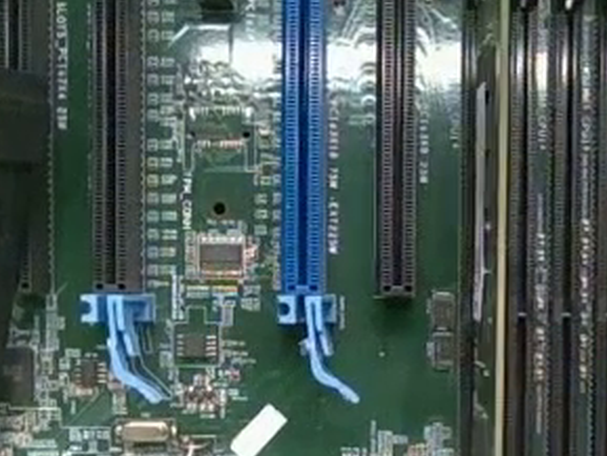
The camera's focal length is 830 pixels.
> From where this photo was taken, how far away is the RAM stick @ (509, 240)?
18.4cm
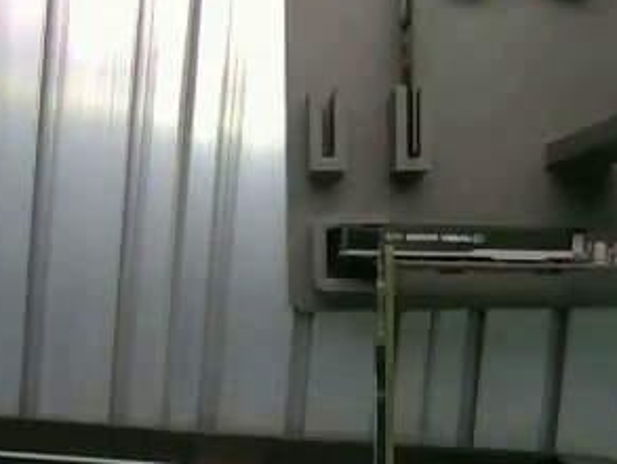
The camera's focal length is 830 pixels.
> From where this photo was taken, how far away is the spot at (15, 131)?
37.2cm
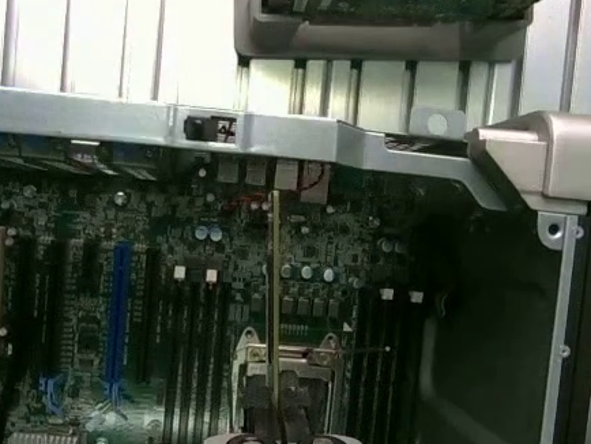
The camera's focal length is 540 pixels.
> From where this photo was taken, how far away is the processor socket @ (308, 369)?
36.1cm
